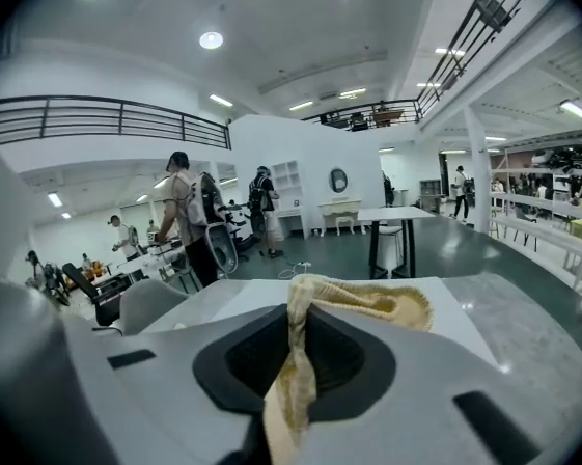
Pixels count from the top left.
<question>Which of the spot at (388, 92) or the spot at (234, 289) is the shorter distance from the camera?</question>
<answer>spot at (234, 289)</answer>
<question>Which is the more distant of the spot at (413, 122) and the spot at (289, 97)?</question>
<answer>spot at (289, 97)</answer>
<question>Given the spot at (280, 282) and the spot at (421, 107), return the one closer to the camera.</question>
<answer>spot at (280, 282)</answer>
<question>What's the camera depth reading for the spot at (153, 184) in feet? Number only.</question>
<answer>13.4</answer>
